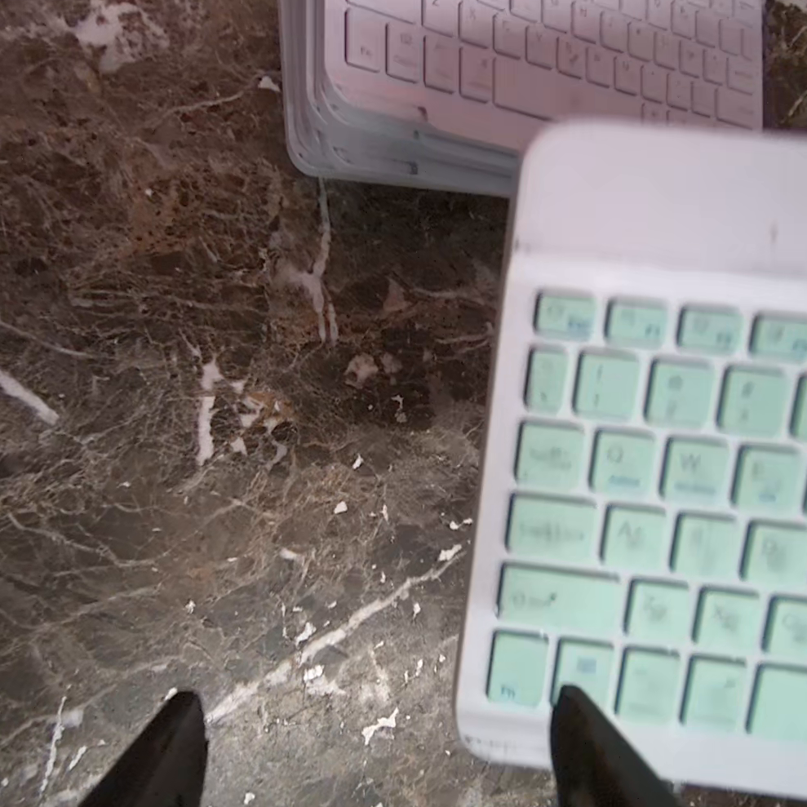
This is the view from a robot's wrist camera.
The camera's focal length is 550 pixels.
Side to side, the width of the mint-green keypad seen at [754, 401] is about 0.015 metres.
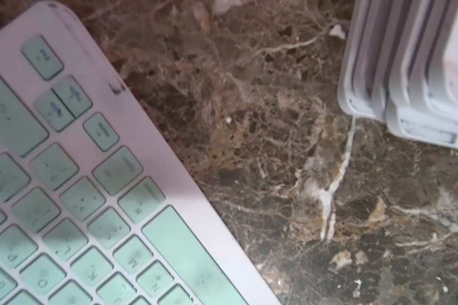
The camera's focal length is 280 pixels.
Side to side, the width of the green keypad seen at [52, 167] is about 0.016 metres.
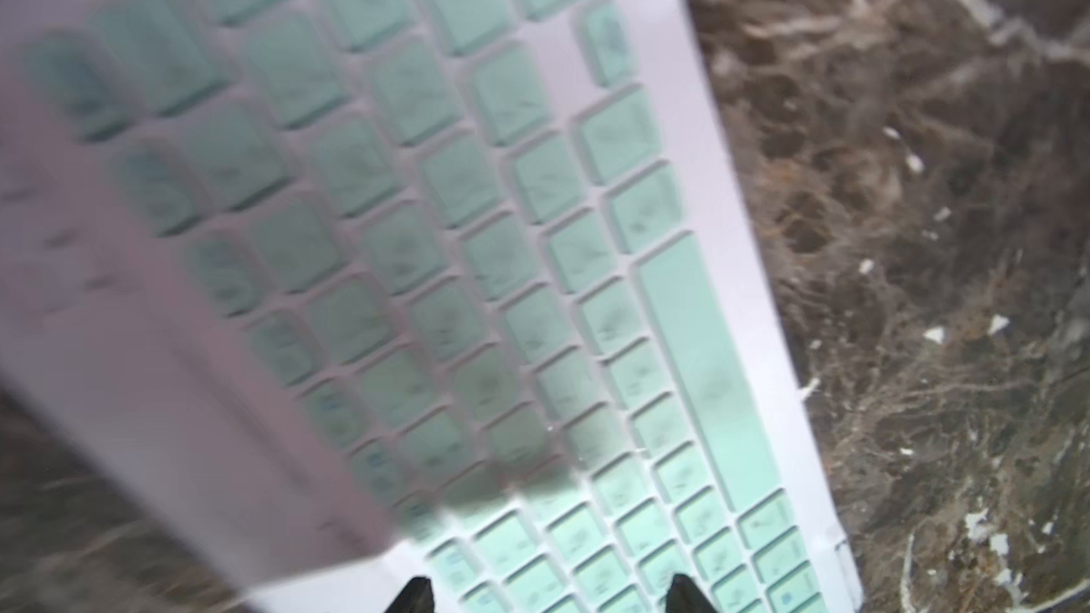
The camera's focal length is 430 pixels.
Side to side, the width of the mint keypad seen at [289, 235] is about 0.015 metres.
